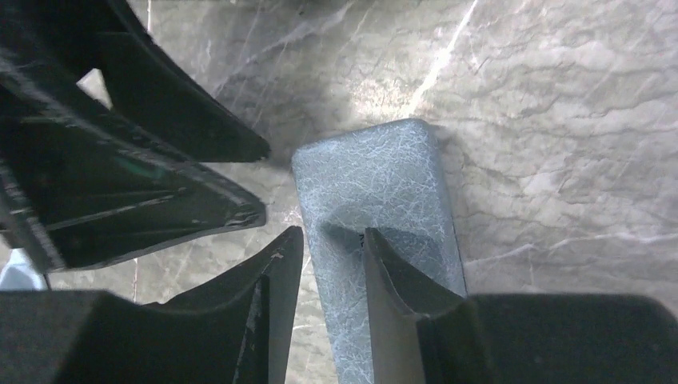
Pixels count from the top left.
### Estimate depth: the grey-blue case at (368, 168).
About 0.149m

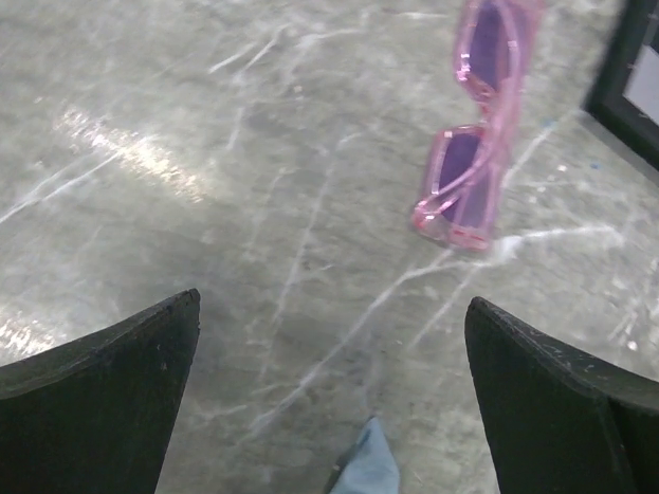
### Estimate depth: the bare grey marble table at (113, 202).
About 0.190m

